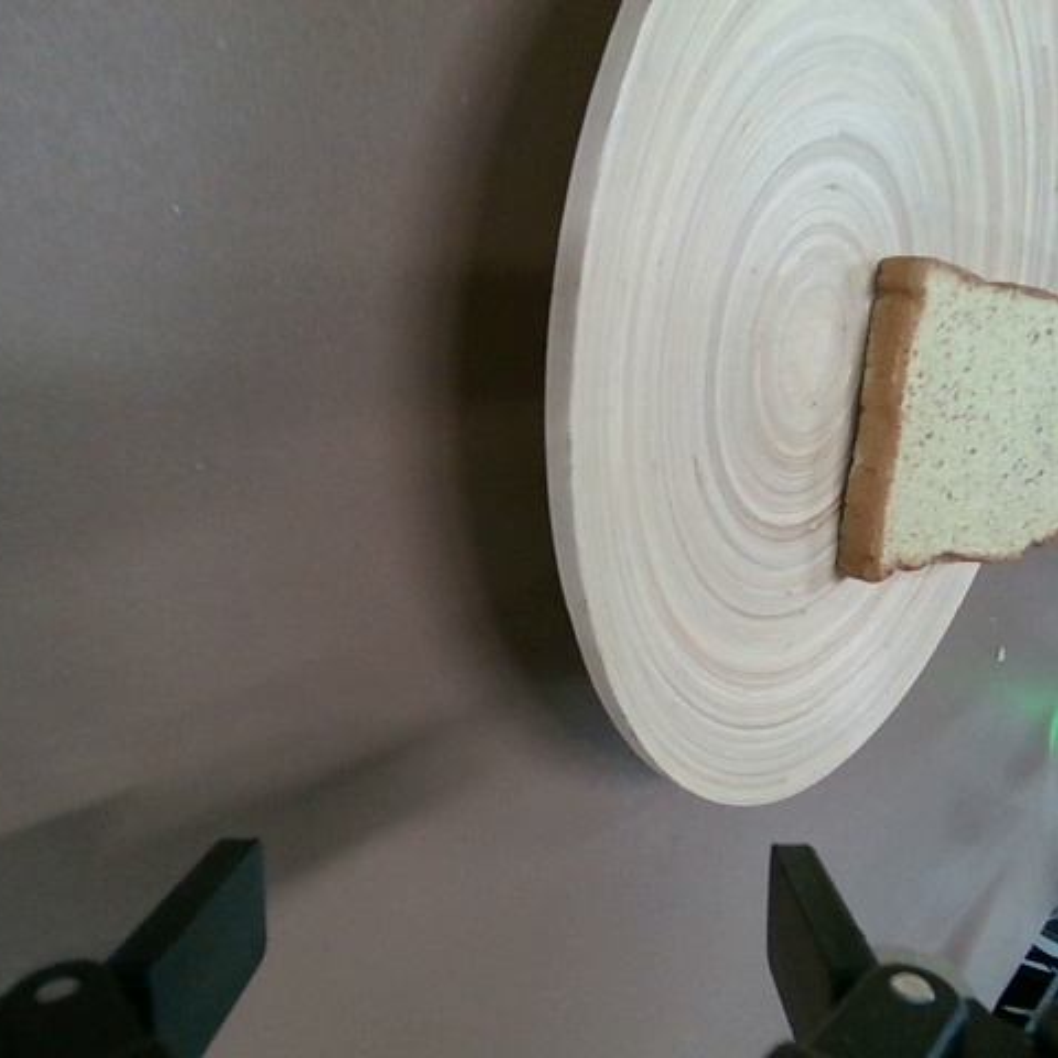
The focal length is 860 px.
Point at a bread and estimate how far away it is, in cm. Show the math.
Position in the image: (986, 391)
Edges: (961, 558), (1000, 285)
Span in the image = √((1000 - 961)² + (558 - 285)²) = 276 px
Physical span ≈ 10.3 cm
Distance from the camera = focal length · physical span / span in the image = 860 · 10.3 / 276 = 32.1 cm
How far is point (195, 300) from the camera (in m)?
0.150
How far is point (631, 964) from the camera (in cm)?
31.5
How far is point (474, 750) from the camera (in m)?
0.228
